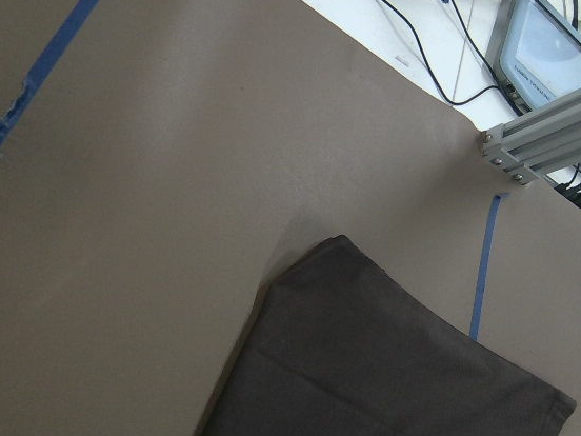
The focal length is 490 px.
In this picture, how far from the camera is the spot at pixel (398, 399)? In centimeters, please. 38.0 centimeters
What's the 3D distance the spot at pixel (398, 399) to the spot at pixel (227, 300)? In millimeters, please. 160 millimeters
